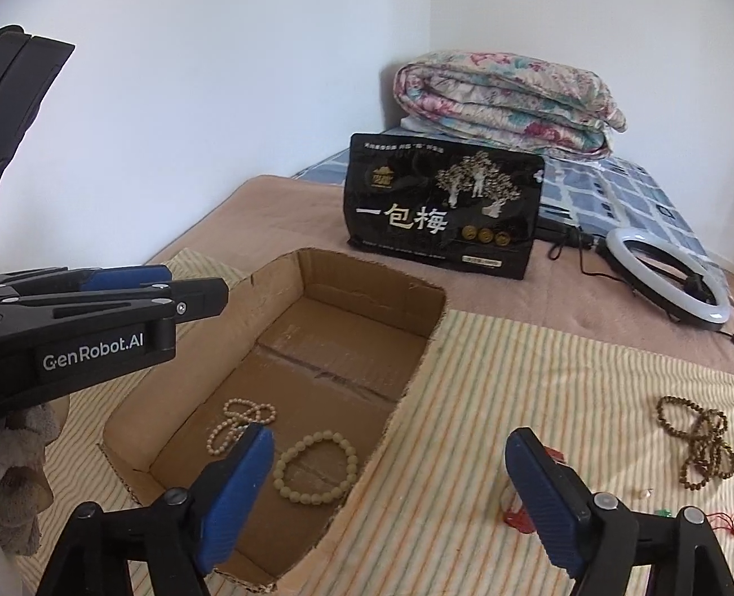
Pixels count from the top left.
Check whether the spot at <312, 497> lies at a greater depth than the striped cloth at pixel <496, 370>. Write 1 for yes and 0 for no. 0
How far away does the spot at <582, 165> sit from the point where this was shot? Measure in inches. 34.9
Let me know the depth of the spot at <374, 456>. Measure in inches. 6.8
